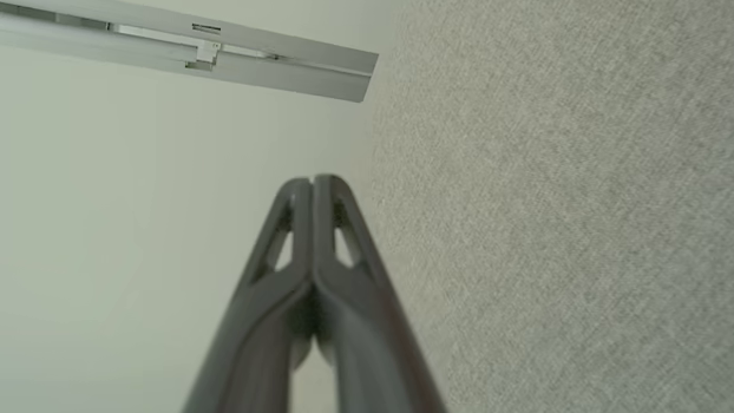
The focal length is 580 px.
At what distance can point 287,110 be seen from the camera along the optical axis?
804 mm

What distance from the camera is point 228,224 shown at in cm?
90.5

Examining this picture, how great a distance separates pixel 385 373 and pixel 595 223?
155 millimetres

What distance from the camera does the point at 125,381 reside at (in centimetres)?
107.8

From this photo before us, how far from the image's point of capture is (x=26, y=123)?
0.73 m

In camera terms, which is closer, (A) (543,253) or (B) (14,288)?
(A) (543,253)

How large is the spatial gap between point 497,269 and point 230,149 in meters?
0.64

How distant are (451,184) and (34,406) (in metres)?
1.11

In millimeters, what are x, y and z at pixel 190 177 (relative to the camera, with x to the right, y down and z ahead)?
(-262, -42, 838)

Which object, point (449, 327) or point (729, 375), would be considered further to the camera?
point (449, 327)

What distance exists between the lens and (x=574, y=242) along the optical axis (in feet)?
0.69

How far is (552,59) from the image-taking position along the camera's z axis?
0.23m

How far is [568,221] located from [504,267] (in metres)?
0.04

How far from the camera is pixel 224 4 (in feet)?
2.28

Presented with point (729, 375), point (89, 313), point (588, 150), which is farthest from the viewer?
point (89, 313)

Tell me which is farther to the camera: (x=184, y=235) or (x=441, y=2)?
(x=184, y=235)

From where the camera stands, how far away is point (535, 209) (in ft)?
0.76

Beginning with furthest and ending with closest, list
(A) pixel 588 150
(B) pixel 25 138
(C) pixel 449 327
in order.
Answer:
(B) pixel 25 138 → (C) pixel 449 327 → (A) pixel 588 150

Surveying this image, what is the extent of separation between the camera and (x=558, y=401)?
212 millimetres

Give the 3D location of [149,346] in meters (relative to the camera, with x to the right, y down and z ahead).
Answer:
(-0.393, 0.254, 1.036)

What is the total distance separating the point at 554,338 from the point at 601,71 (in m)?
0.09

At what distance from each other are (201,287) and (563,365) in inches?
33.20

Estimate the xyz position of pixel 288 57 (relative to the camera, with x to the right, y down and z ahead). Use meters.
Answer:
(-0.105, -0.200, 0.759)
